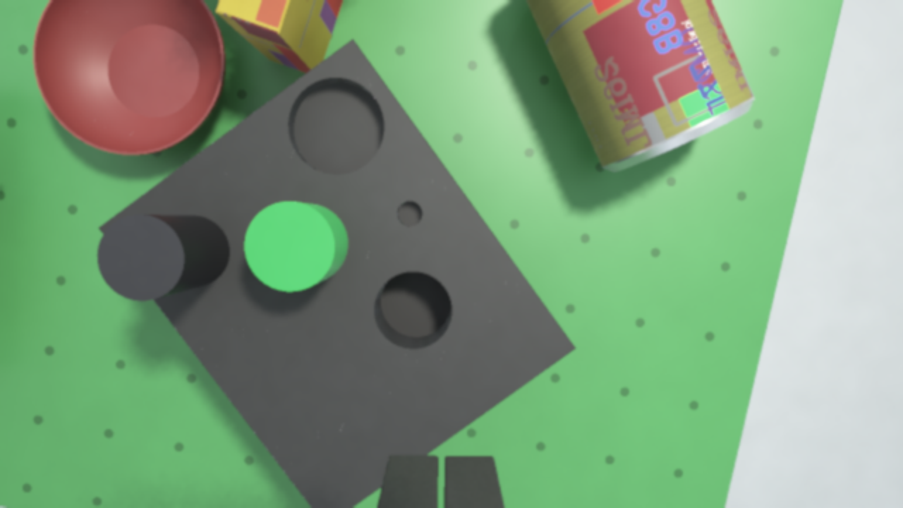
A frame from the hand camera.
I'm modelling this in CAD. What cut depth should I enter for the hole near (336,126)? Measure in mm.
10
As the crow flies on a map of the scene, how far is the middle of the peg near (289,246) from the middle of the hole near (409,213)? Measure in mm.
46
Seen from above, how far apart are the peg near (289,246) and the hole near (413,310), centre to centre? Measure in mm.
55
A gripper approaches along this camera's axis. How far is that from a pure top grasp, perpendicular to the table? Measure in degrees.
3
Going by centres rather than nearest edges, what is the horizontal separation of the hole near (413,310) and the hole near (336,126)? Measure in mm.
87
